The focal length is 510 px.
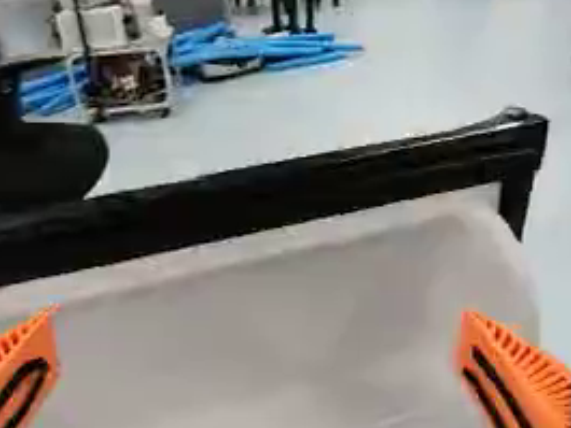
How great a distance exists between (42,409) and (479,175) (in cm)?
30.1

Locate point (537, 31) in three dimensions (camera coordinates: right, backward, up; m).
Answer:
(1.942, -4.076, 1.414)

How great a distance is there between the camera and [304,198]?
29.7 centimetres

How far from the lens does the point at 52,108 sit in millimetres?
3114

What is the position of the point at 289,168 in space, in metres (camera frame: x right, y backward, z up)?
(0.002, -0.292, 0.025)

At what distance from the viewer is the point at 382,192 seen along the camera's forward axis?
314 millimetres

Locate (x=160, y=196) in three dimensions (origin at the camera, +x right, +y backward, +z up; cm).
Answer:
(-6.6, -27.0, 0.9)

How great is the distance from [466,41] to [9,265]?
420.8 centimetres

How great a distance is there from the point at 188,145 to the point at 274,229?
2317 millimetres

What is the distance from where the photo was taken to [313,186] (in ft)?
0.974

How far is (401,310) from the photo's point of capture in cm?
34.5

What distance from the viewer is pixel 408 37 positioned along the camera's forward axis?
167.46 inches

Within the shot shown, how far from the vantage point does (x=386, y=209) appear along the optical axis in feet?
1.047

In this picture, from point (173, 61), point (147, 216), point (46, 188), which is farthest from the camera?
point (173, 61)

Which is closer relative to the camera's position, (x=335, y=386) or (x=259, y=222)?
(x=259, y=222)

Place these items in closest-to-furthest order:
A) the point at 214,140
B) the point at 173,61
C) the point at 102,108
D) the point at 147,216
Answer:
the point at 147,216, the point at 214,140, the point at 102,108, the point at 173,61

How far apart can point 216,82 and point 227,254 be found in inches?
132.04

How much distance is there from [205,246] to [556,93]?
300.6 centimetres

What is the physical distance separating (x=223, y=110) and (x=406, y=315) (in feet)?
9.022

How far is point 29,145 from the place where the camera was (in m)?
1.397

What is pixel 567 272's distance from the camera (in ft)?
4.915

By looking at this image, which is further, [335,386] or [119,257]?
[335,386]
